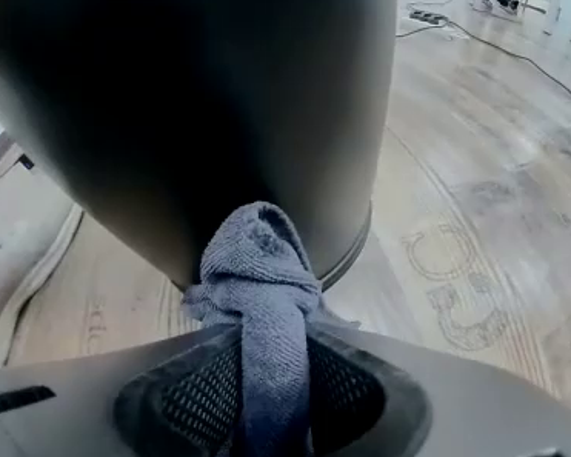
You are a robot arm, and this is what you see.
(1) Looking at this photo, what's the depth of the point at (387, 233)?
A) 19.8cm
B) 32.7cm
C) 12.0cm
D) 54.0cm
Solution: A)
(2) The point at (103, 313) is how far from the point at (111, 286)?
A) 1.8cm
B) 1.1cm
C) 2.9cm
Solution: C)
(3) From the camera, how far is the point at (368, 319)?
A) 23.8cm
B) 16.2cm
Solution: B)
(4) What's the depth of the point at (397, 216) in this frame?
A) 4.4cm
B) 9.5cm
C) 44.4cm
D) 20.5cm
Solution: D)
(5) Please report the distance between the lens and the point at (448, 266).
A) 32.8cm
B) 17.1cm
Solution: B)
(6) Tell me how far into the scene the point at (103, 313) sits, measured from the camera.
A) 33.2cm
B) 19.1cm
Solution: B)
